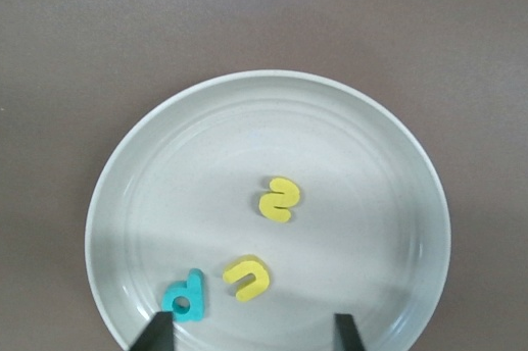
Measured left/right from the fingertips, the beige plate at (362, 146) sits 5.6 cm to the right.
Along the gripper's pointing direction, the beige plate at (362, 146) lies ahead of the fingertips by 6.5 cm.
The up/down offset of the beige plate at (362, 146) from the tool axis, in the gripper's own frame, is 7.6 cm up.
